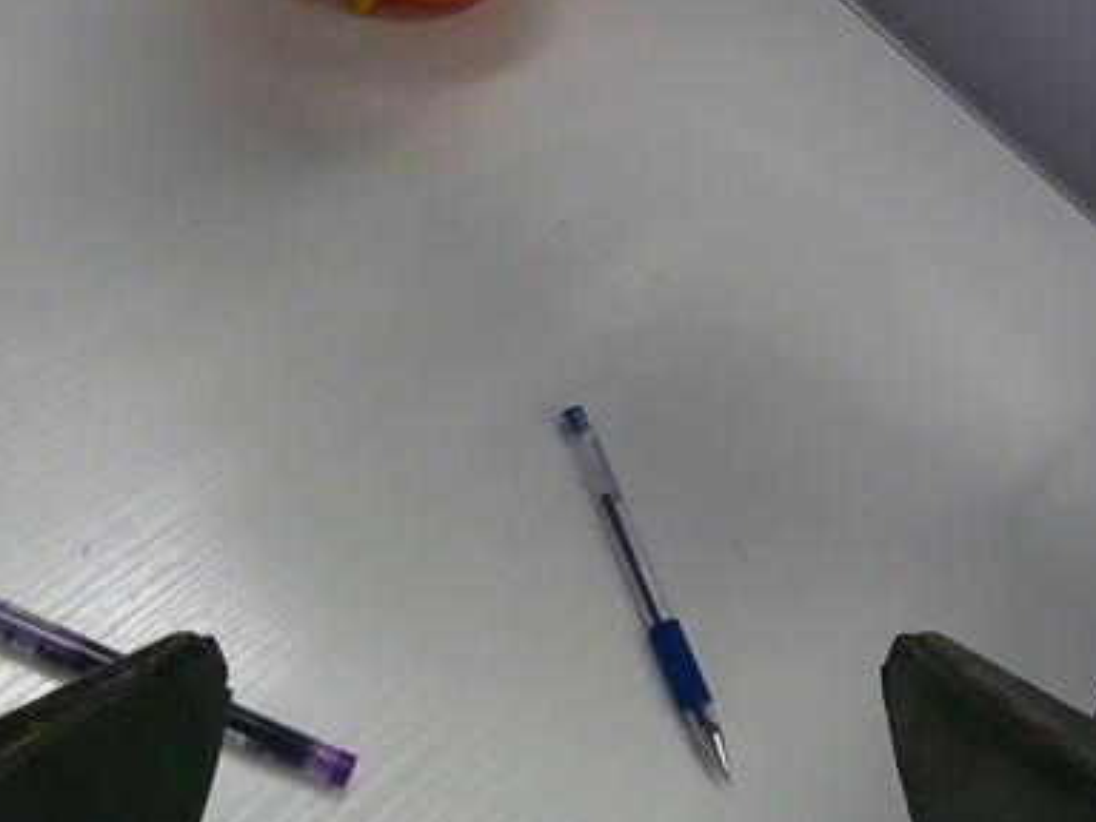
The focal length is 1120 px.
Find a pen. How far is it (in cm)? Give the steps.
Position in the image: (666, 637)
Opposite edges: (570, 408), (726, 779)
Apparent size = √((726 − 570)² + (779 − 408)²) = 402 px
Real size ≈ 13.5 cm
Distance = focal length × real size ÷ apparent size = 1120 × 13.5 ÷ 402 = 37.6 cm
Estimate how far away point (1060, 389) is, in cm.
51.9
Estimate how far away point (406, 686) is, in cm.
31.4
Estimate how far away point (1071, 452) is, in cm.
49.7
